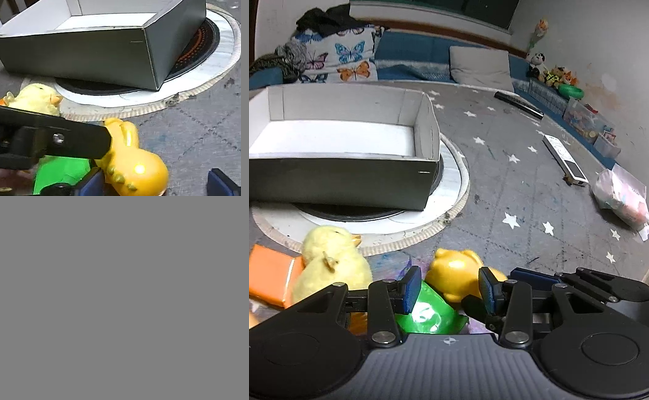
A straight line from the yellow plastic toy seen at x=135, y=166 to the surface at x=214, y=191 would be 4.9 centimetres long.
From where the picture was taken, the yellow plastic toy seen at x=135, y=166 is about 14.7 centimetres away.
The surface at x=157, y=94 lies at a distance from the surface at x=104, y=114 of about 5.6 centimetres.
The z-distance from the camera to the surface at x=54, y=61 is 31.0 centimetres.
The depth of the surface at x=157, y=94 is 25.5 centimetres.
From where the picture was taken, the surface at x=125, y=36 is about 23.2 centimetres away.
